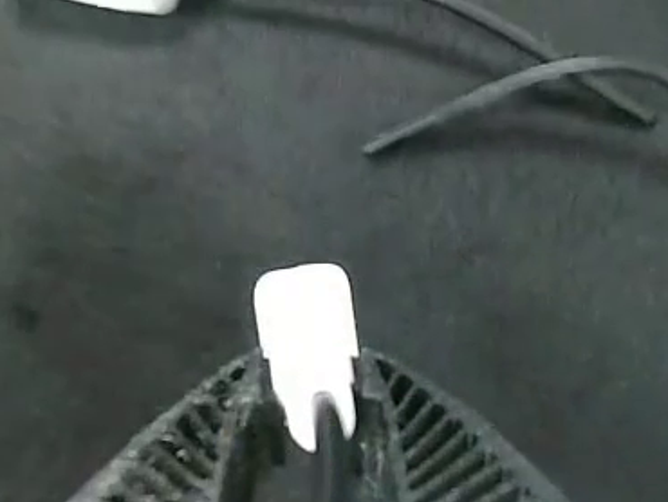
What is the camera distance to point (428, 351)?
197mm

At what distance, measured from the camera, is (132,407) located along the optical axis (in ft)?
0.648

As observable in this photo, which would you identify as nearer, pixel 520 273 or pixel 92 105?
pixel 520 273

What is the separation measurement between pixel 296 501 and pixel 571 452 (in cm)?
6.4

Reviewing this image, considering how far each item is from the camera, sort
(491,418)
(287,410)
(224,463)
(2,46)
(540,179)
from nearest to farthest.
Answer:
(224,463) → (287,410) → (491,418) → (540,179) → (2,46)

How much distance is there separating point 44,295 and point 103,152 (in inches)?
1.61

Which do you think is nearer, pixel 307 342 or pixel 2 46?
pixel 307 342

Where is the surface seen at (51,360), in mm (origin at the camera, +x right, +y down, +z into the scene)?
(-68, 27, 203)

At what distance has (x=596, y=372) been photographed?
0.192 meters

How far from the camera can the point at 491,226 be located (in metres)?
0.207

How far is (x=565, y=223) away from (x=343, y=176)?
58 mm

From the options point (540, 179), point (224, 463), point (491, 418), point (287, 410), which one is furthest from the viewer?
point (540, 179)

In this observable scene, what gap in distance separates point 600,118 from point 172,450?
15.6 centimetres

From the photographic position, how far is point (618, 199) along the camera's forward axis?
0.681 feet

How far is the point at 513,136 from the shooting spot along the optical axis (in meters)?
0.216

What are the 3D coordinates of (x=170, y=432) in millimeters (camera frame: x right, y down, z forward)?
(-21, 24, 109)

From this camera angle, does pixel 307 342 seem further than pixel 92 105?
No

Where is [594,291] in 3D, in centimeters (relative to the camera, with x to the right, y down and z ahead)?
(6.4, 1.0, 20.0)

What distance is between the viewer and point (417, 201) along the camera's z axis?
211 millimetres

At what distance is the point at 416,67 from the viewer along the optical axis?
0.225 m

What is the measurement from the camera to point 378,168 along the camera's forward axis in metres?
0.215

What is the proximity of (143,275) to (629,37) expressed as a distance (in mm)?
145
